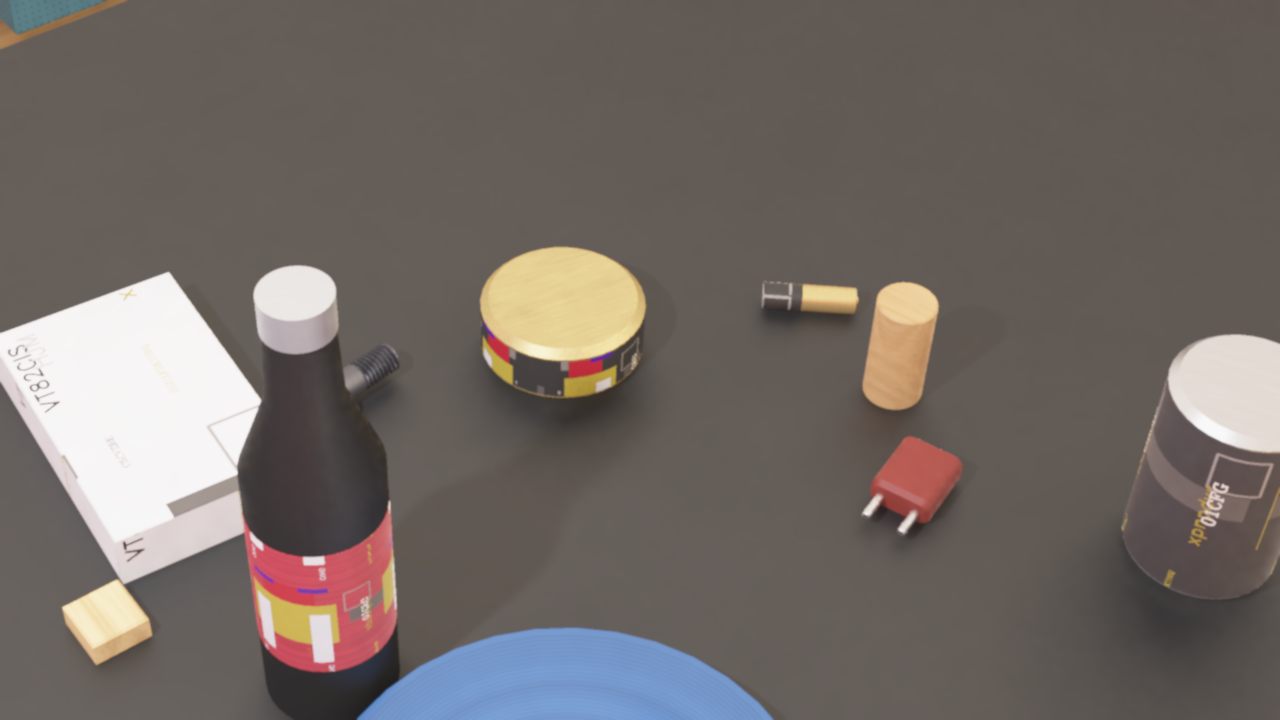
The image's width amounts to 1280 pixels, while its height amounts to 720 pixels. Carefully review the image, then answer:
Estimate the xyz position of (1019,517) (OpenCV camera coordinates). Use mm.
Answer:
(186, 77, 1010)

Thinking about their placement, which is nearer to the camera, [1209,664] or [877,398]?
[1209,664]

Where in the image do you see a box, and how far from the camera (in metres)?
[136, 420], 0.989 metres

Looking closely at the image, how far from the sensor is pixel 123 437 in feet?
3.22

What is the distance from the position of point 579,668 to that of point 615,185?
35.5 centimetres

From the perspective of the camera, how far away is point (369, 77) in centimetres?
124.3

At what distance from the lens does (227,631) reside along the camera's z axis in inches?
36.98

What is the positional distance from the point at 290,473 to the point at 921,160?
1.746ft

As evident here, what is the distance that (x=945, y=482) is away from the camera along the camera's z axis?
100.4 cm

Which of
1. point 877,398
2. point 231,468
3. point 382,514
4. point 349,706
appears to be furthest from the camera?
point 877,398

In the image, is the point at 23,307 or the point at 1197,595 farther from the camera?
the point at 23,307

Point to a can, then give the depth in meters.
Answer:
[562,322], 1.045 meters

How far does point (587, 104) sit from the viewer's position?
4.045 feet

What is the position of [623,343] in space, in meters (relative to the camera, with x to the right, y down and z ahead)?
(-0.008, -0.008, 1.042)

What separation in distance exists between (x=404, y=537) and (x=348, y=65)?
38.0 cm

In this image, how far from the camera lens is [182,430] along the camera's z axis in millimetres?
985

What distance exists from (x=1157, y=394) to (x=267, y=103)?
53.9 cm

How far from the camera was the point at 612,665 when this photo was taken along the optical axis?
91.6cm

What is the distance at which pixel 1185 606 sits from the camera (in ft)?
3.20
